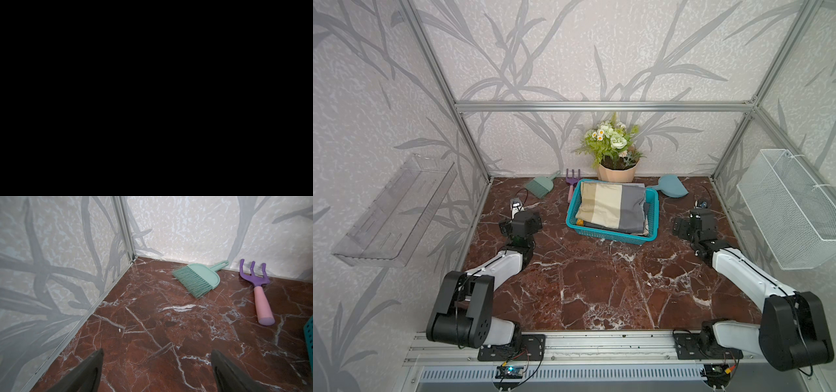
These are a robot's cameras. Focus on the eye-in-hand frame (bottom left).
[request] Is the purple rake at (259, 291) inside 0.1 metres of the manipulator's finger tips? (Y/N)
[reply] N.
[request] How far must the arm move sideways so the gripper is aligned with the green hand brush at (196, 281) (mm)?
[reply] 123 right
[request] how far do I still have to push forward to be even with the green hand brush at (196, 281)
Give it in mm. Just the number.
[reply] 246
